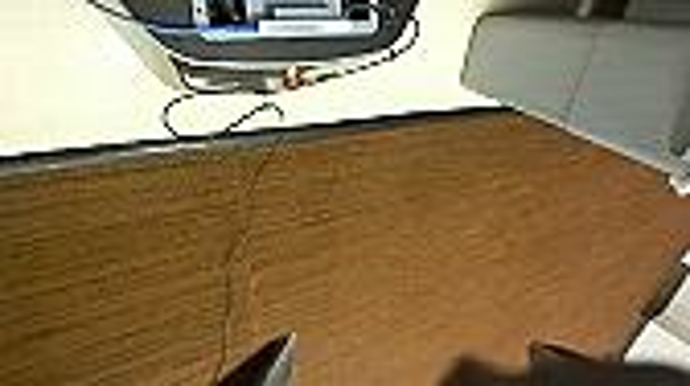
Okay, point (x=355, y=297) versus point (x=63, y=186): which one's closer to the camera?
point (x=63, y=186)

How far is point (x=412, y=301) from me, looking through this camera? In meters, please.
1.48

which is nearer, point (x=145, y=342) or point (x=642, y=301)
point (x=145, y=342)

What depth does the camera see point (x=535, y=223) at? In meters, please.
1.68

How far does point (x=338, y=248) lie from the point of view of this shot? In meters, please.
1.14

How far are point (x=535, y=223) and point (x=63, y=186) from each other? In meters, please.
1.71

